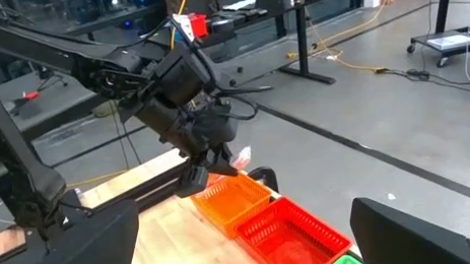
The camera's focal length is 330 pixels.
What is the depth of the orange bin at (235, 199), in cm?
66.0
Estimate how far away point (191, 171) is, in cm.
49.2
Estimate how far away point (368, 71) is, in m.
3.211
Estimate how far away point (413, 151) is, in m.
2.036
